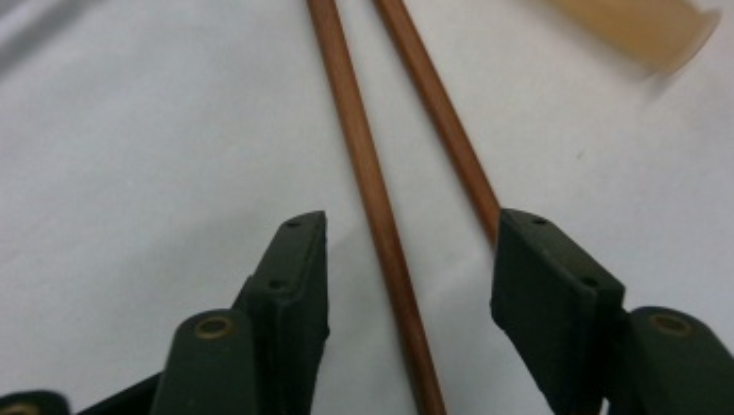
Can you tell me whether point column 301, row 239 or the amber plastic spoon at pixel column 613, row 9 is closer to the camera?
Point column 301, row 239
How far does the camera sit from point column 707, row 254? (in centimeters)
~13.5 cm
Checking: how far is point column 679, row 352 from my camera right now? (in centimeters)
~6.0 cm
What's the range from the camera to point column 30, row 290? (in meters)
~0.119 m
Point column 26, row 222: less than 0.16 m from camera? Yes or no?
Yes
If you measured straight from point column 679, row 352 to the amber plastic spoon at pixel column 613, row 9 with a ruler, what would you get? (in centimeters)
~11.1 cm
